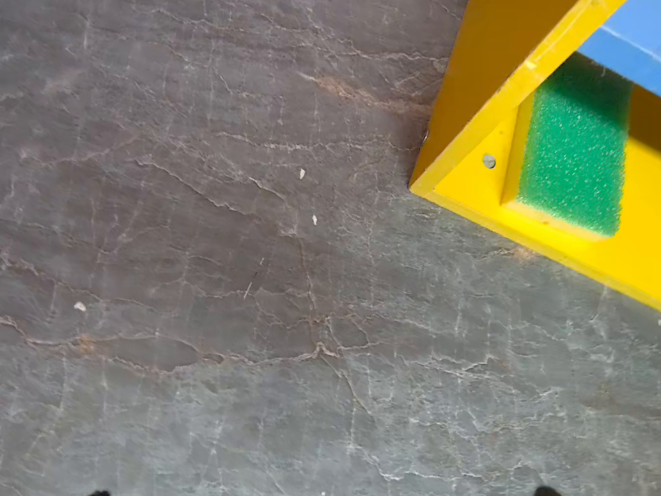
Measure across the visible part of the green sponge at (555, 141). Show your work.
True span ≈ 7.2 cm
Opposite edges: (514, 135), (624, 152)
Span in the image = √((624 − 514)² + (152 − 135)²) = 111 px
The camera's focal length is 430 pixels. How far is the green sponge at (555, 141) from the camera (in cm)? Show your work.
Distance from the camera = focal length × true span ÷ span in the image = 430 × 7.2 ÷ 111 = 27.9 cm
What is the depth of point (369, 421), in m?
0.24
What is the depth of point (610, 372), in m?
0.28
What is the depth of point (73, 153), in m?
0.25
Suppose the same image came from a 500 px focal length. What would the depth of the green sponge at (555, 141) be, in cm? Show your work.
Distance from the camera = focal length × true span ÷ span in the image = 500 × 7.2 ÷ 111 = 32.4 cm
